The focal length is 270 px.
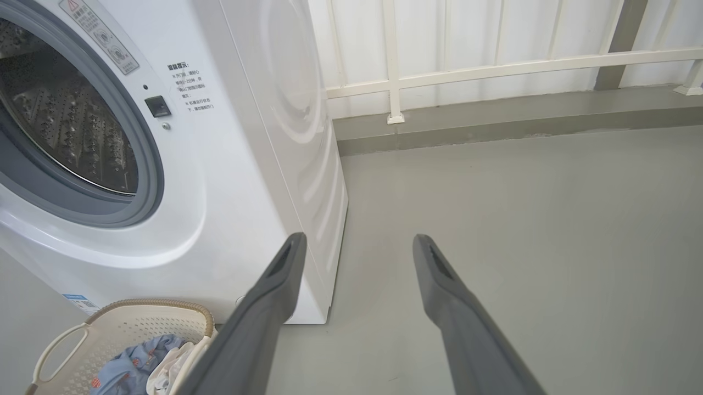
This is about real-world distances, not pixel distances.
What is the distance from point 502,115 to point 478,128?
0.117 metres

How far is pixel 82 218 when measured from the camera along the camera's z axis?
41.8cm

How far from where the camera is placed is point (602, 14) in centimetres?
84.6

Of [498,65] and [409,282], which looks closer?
[409,282]

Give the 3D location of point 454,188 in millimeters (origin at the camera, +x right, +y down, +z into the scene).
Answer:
(311, -21, 823)

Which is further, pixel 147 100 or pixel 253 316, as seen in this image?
pixel 147 100

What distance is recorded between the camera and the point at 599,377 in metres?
0.386

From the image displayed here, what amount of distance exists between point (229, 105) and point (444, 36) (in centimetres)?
95.6

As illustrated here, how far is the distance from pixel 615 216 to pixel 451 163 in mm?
452

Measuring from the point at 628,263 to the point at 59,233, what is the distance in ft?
3.481

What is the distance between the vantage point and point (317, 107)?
1.846ft

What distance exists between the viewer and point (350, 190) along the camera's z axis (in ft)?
2.998

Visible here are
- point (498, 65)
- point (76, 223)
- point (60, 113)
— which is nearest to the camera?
point (76, 223)

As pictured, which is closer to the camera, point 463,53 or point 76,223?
point 76,223

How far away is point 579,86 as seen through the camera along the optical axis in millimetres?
1057

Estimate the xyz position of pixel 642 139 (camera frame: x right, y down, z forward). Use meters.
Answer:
(0.952, -0.185, 0.847)

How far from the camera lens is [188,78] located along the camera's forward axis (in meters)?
0.256

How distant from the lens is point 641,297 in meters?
0.466

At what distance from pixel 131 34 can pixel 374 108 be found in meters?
0.996

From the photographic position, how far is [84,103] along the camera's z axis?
1.704 feet

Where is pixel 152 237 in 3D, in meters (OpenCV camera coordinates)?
(-0.318, 0.066, 0.428)

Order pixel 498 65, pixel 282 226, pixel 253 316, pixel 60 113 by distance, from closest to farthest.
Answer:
pixel 253 316 → pixel 282 226 → pixel 60 113 → pixel 498 65

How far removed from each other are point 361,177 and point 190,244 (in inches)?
25.12
